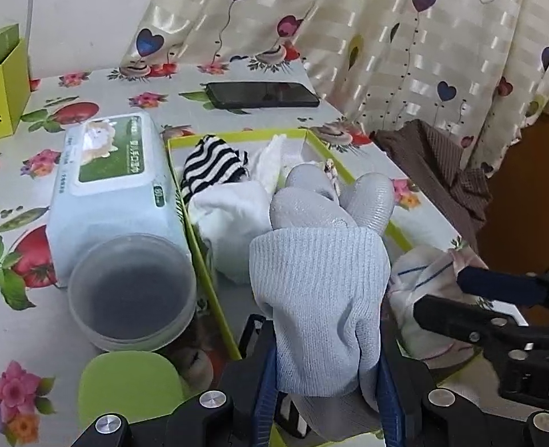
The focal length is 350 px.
How much distance lies between the pale grey-blue knitted glove @ column 324, row 281 and the round translucent tub @ column 132, row 289, point to point? Roughly is fine.
Answer:
113 millimetres
Need to know how much deeper the spot at pixel column 307, row 432 is than the spot at pixel column 85, row 374. Roughly is fine.
Answer:
37 millimetres
I want to know how far the pale grey-blue knitted glove @ column 324, row 281 is from the camera. Roughly is fine.
Answer:
98 millimetres
What's the z-distance of the round translucent tub @ column 132, row 289 from the camera? Roughly is fine.
Answer:
168 millimetres
depth of the spot at pixel column 344, row 226
Roughly is fine.
Answer:
108 millimetres
